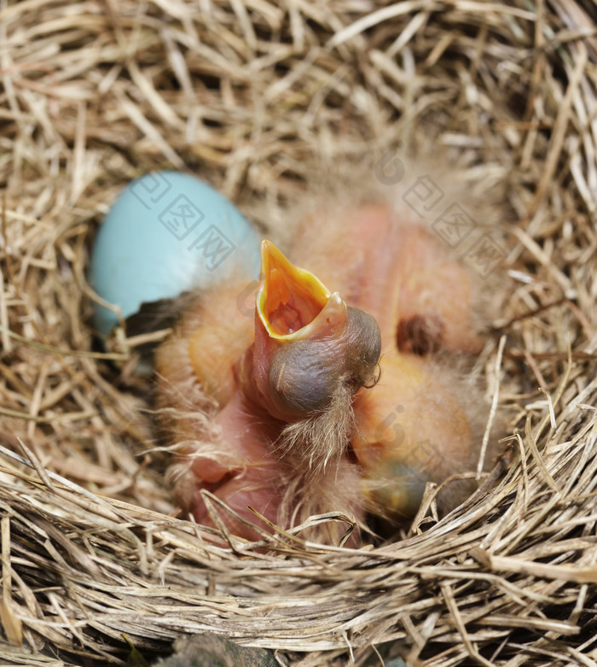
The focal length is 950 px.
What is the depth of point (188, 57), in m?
0.14
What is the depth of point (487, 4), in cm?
13.4
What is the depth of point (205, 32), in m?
0.14
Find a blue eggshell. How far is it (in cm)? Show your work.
Position in the image: (168, 243)
Edges: (89, 277), (240, 213)
Apparent size = √((240 − 89)² + (277 − 213)²) = 164 px
Actual size ≈ 2.1 cm
Distance from the camera = focal length × actual size ÷ apparent size = 950 × 2.1 ÷ 164 = 12.2 cm
